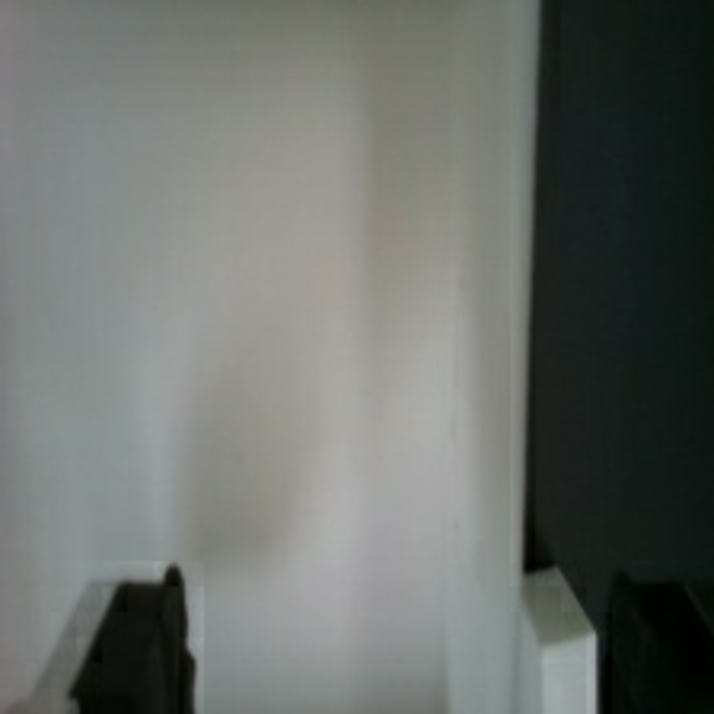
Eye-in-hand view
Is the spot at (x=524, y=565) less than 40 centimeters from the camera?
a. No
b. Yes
b. Yes
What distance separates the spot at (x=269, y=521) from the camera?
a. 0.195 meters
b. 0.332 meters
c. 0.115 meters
a. 0.195 meters
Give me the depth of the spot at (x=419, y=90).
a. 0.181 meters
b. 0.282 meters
a. 0.181 meters
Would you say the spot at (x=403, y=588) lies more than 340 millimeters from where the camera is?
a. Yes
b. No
b. No
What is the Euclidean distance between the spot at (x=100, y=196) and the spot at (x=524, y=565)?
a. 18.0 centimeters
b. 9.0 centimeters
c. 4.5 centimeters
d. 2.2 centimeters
a. 18.0 centimeters
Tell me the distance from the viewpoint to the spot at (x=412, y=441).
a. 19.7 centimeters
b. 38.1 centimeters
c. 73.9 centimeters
a. 19.7 centimeters
